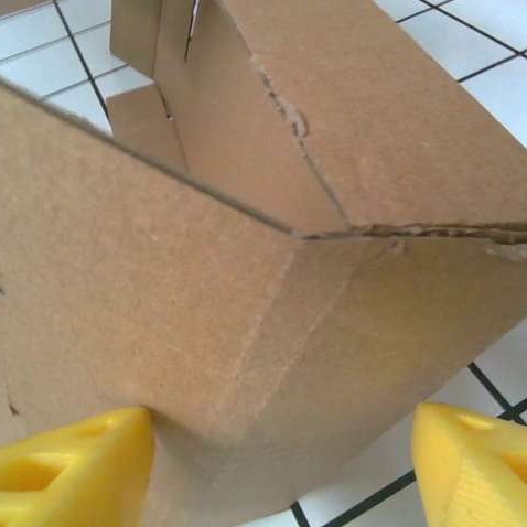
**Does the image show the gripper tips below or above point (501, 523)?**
above

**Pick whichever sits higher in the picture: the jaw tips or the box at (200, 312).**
the box at (200, 312)

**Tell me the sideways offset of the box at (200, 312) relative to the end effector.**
13 mm left

